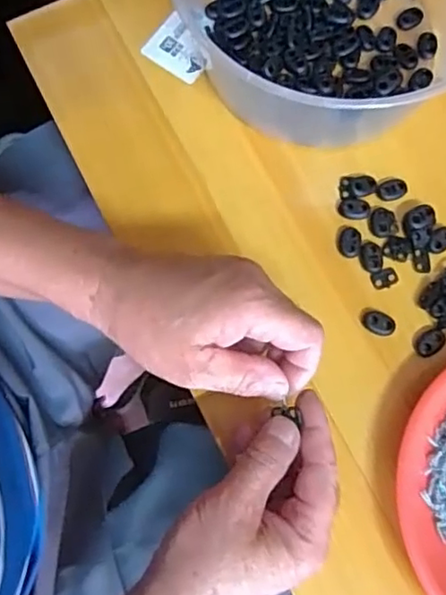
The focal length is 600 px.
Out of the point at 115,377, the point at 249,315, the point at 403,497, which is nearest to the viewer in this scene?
the point at 249,315

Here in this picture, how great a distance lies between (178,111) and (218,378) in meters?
0.218

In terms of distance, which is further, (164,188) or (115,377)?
(115,377)

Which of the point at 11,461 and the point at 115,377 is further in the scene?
the point at 115,377

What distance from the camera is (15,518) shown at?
38.8cm

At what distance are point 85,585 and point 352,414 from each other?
0.232 metres

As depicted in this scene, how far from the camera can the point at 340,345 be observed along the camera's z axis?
417 millimetres

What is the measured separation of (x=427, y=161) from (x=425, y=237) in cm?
5.7

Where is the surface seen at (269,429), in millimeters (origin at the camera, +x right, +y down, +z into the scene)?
(26, 75, 346)

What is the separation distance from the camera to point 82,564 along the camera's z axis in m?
0.454

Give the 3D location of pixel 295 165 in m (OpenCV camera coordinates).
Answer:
(0.054, -0.098, 0.441)

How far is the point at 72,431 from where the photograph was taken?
1.604 feet

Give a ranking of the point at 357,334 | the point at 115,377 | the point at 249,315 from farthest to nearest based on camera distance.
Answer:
the point at 115,377, the point at 357,334, the point at 249,315

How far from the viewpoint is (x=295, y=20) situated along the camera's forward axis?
0.455 meters

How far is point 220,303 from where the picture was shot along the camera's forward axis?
317mm

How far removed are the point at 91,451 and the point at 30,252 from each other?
22.3 cm

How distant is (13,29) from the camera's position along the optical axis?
0.455 meters

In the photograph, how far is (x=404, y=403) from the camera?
406 millimetres

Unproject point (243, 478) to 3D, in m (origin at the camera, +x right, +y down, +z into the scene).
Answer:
(0.011, 0.096, 0.325)

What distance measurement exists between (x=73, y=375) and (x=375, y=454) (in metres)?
0.252

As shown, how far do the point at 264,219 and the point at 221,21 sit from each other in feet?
0.516

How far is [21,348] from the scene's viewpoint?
1.561 ft
